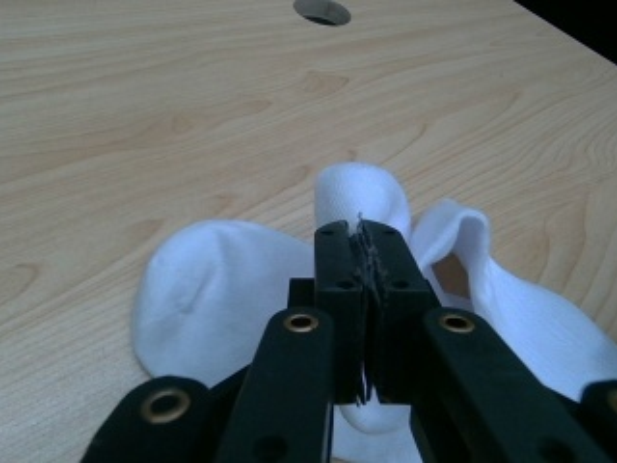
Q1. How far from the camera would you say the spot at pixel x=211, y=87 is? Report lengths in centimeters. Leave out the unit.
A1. 25.7

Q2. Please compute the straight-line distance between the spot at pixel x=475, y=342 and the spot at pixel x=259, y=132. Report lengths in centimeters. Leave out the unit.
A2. 19.8

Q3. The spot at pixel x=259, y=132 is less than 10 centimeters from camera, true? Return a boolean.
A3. false

